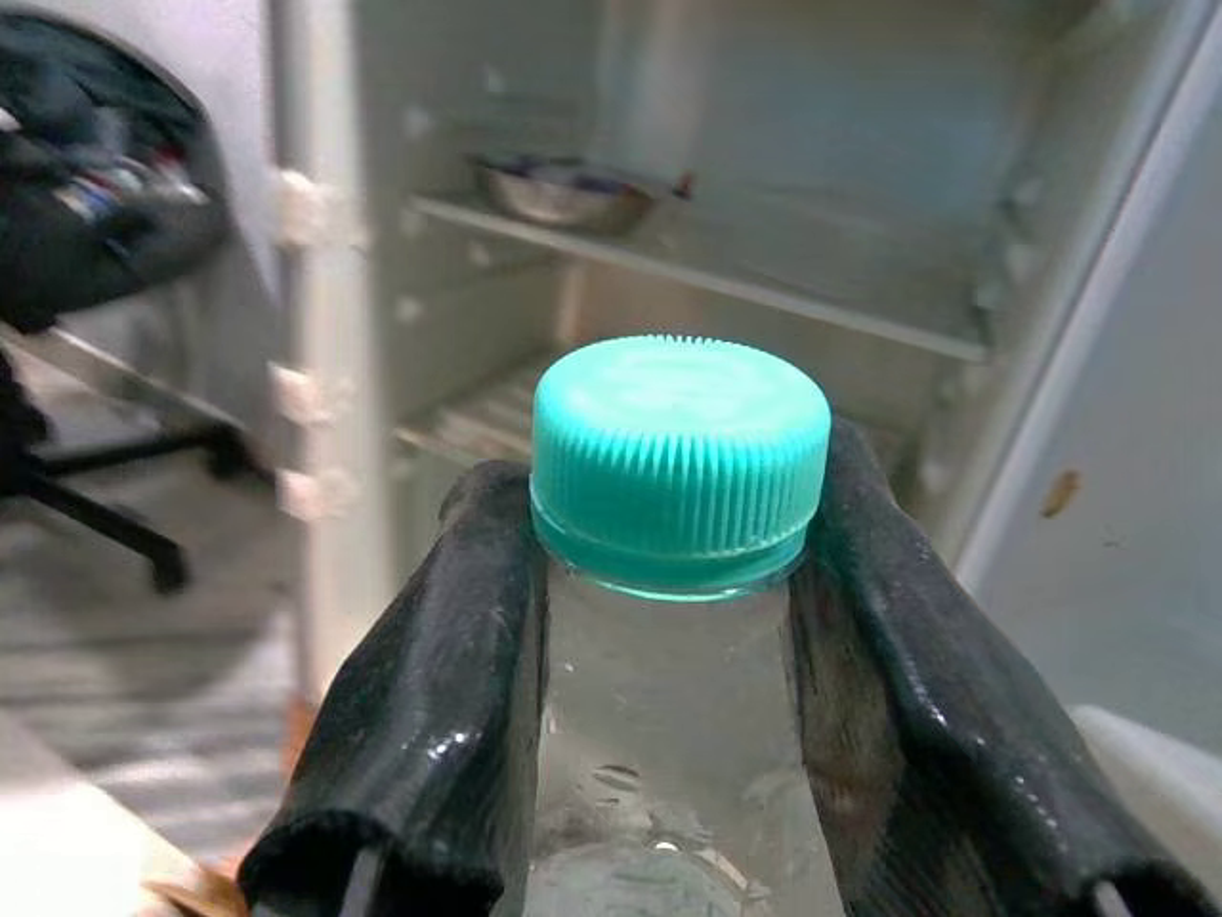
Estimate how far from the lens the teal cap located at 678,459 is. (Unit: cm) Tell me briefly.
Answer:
Maybe 6.4 cm.
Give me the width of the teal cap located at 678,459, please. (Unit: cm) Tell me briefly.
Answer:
My estimate is 2.7 cm.
